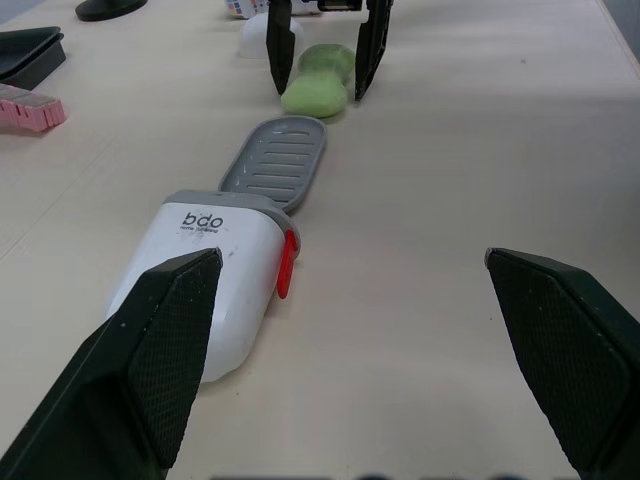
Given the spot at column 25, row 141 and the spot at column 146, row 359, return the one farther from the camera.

spot at column 25, row 141

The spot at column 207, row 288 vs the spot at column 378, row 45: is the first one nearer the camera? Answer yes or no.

Yes.

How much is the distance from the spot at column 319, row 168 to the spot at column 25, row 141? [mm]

270

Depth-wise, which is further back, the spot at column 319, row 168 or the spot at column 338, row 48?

spot at column 338, row 48

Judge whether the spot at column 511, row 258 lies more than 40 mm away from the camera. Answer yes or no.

Yes.

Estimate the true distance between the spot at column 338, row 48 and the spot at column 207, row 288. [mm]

287

